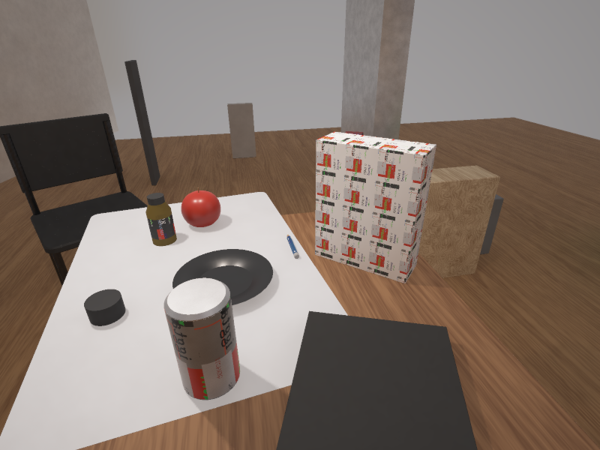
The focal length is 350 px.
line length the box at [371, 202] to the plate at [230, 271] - 261 mm.
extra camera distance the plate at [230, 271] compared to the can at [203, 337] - 256 mm.
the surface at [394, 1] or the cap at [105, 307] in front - The cap at [105, 307].
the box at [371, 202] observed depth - 544 mm.
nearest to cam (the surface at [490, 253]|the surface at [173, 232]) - The surface at [173, 232].
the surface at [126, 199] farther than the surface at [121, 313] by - 1228 mm.
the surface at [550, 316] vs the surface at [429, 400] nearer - The surface at [429, 400].
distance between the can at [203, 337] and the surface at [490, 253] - 2160 mm.
